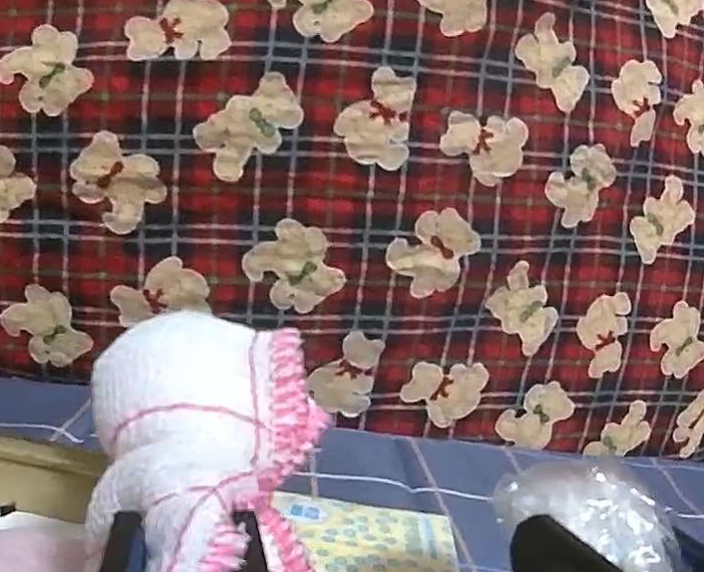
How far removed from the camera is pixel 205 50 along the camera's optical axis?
40.5 cm

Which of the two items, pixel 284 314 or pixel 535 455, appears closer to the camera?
pixel 284 314

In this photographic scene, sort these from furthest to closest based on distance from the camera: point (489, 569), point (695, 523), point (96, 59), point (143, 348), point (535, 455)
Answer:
point (535, 455) → point (695, 523) → point (96, 59) → point (489, 569) → point (143, 348)

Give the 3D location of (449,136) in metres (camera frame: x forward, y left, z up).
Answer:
(0.458, -0.078, 0.115)

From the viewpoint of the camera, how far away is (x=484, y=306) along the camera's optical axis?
0.50 m

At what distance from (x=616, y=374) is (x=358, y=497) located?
302 mm

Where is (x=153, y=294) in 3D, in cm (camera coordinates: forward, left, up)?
(43.9, 14.8, -0.5)

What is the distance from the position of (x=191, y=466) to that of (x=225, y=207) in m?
0.34

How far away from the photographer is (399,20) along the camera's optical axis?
427 mm

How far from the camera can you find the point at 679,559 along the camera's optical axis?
5.66 inches

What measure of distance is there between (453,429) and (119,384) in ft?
1.40

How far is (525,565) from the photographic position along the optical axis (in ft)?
0.46

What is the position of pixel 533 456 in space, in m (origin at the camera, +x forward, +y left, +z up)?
(0.504, -0.165, -0.140)

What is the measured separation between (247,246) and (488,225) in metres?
0.19

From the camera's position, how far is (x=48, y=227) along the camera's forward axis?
0.41m

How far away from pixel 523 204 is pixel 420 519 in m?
0.30

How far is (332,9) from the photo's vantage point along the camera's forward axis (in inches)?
16.40

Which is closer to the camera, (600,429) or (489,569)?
(489,569)

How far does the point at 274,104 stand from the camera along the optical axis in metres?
0.42

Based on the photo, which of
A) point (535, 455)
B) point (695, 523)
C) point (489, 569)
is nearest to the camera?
point (489, 569)

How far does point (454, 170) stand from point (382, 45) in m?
0.11

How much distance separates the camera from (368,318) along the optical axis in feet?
1.57

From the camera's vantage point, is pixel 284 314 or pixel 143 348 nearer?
pixel 143 348
